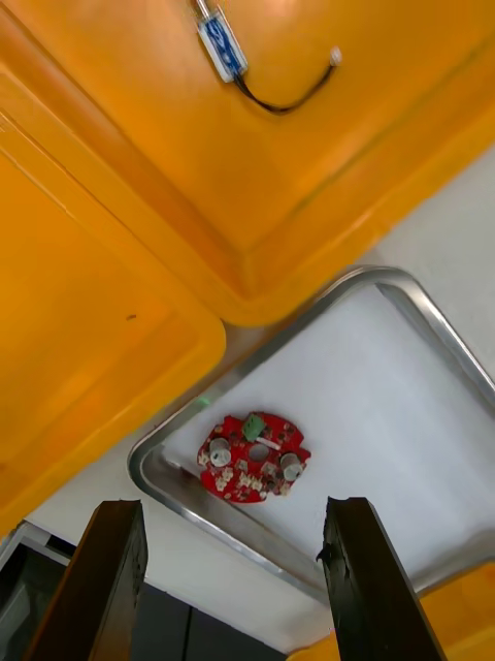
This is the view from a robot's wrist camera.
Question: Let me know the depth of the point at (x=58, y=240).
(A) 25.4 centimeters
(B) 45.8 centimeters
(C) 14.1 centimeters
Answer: (A) 25.4 centimeters

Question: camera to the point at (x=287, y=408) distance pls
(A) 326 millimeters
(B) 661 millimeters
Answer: (A) 326 millimeters

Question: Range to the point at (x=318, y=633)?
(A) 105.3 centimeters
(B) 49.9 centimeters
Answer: (B) 49.9 centimeters

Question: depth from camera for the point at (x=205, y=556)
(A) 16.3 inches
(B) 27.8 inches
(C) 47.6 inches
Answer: (A) 16.3 inches

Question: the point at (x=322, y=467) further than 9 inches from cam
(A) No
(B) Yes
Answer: (B) Yes

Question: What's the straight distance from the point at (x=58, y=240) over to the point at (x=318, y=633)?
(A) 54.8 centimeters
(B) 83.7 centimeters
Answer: (A) 54.8 centimeters

